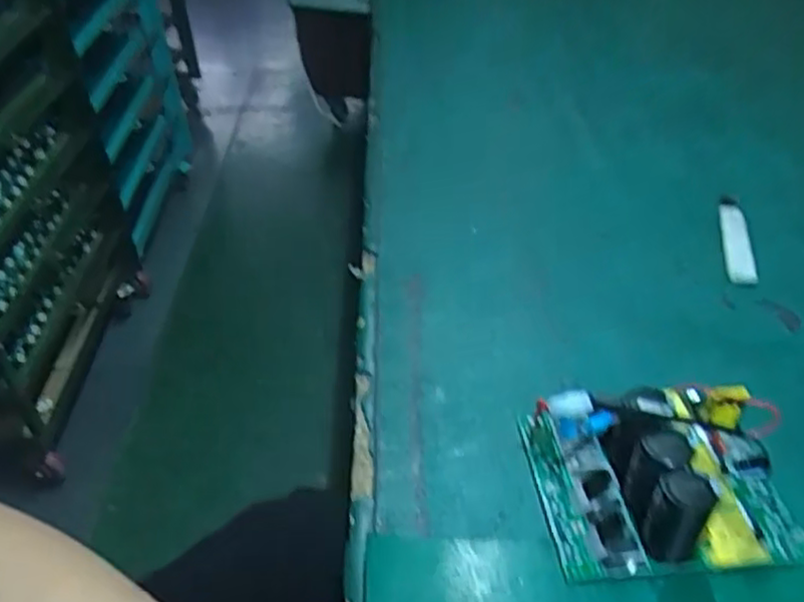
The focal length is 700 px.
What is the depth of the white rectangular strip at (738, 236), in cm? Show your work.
Opposite edges: (727, 198), (744, 285)
True size ≈ 7.7 cm
Size in pixels = √((744 - 727)² + (285 - 198)²) = 89 px
Distance from the camera = focal length × true size / size in pixels = 700 × 7.7 / 89 = 60.6 cm
